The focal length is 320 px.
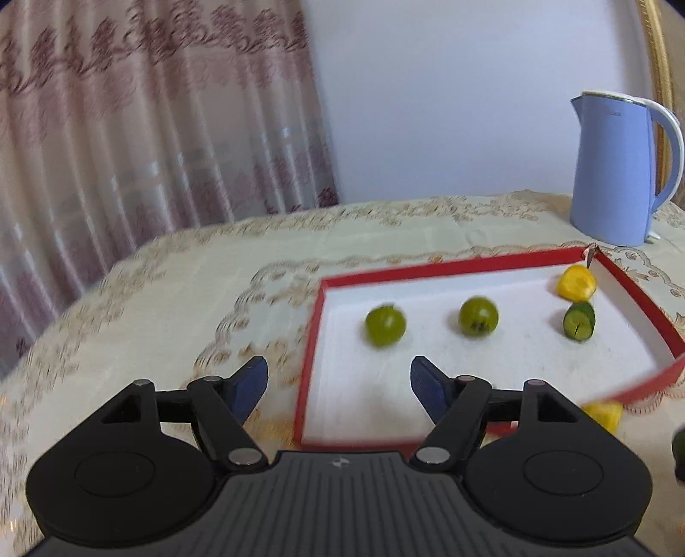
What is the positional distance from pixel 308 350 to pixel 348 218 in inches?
14.38

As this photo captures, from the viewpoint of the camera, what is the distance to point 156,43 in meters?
0.635

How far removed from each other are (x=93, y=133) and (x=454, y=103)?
1.176m

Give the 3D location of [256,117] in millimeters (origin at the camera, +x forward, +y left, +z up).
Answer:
(999, 298, 591)

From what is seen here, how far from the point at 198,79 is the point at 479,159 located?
101.0 cm

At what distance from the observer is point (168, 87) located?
2.399 ft

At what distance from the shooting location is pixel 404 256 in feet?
1.344

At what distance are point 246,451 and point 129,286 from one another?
1.798ft

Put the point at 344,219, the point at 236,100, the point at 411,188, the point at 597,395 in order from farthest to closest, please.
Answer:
the point at 411,188, the point at 236,100, the point at 344,219, the point at 597,395

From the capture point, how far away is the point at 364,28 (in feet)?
3.063

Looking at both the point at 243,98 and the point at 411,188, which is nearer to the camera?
the point at 243,98

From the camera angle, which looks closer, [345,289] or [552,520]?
[552,520]

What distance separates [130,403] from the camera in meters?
0.076

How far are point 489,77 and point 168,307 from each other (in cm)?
120.5

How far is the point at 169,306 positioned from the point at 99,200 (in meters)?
0.550

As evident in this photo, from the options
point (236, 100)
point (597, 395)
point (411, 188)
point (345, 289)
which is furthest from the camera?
point (411, 188)

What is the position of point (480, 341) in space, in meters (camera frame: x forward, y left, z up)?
(0.250, -0.119, -0.048)

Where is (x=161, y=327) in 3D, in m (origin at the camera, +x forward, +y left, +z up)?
(0.351, 0.222, -0.053)

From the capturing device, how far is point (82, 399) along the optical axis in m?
0.247

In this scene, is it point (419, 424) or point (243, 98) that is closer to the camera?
point (419, 424)

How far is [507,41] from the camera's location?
785mm

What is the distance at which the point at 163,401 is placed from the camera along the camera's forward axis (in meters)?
0.082

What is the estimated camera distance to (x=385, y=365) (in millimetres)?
248
